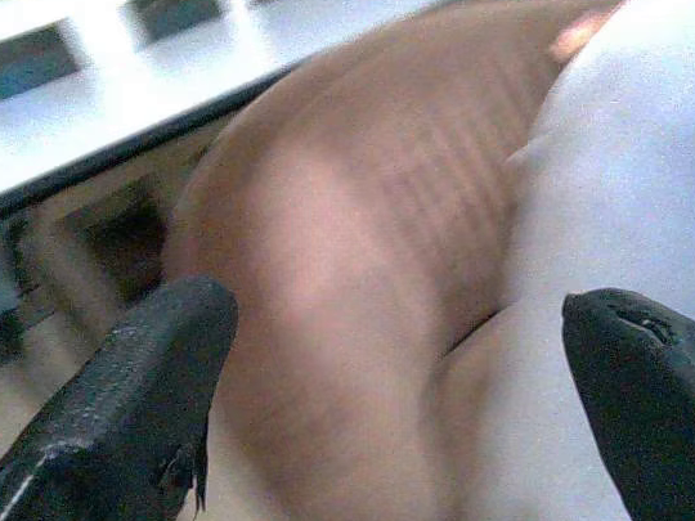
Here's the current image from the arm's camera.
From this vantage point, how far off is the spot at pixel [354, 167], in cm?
56.3 cm

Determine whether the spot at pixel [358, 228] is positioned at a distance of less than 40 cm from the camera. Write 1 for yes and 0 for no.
0

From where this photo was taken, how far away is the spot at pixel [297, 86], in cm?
59.7 cm

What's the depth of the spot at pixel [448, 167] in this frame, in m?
0.609 m

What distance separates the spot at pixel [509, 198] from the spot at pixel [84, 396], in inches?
24.6 in

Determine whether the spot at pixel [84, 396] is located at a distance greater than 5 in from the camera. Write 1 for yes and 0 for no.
0

